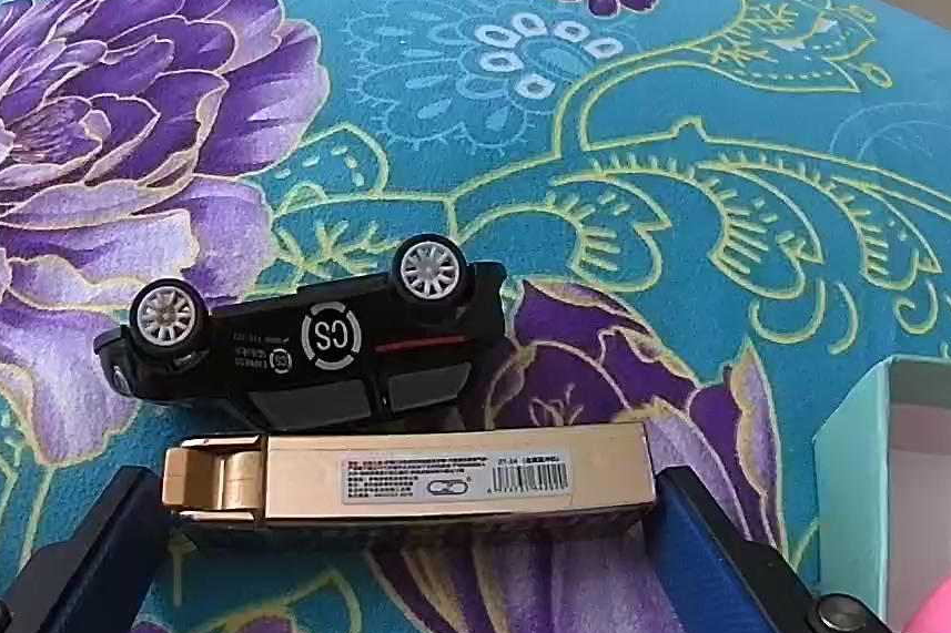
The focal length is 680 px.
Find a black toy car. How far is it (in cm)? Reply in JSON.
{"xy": [363, 348], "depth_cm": 10.9}
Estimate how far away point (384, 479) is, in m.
0.10
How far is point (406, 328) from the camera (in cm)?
11.0
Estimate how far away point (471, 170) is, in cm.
16.6
